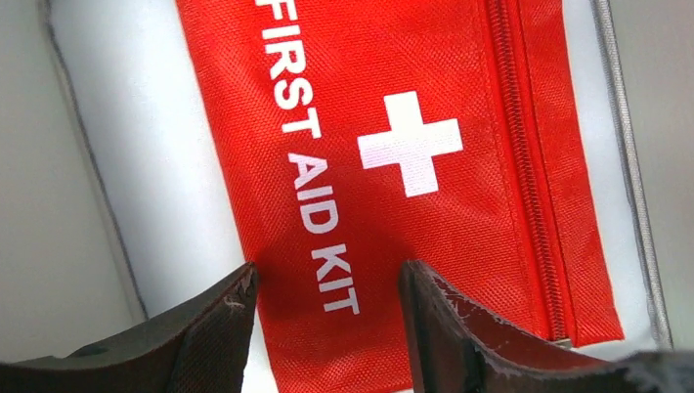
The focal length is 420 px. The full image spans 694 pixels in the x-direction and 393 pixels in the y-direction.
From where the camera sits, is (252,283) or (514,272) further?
(514,272)

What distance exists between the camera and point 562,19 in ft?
0.50

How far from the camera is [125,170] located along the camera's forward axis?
0.16 metres

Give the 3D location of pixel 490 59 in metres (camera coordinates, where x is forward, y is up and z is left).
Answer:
(0.149, 0.049, -0.051)

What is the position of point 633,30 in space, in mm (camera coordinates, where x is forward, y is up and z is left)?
(140, 57, -98)

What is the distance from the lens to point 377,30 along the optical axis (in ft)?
0.48

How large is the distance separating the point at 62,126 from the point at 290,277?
0.10m

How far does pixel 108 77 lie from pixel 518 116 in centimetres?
15.1

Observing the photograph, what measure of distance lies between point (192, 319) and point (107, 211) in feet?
0.29

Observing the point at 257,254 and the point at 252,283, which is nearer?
the point at 252,283

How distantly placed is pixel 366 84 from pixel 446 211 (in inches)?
2.11

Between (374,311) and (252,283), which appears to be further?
(374,311)

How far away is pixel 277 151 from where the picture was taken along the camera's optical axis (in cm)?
14.7

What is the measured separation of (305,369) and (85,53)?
0.466 ft

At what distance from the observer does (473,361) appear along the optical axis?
7.3cm

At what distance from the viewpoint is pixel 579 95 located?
154 mm

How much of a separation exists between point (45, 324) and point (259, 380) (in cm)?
7.7

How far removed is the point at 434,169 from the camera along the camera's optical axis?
0.492 ft

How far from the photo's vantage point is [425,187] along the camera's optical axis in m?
0.15

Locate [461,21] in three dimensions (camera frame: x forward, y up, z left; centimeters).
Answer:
(14.9, 6.3, -4.1)

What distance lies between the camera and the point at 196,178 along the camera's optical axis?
0.523 feet
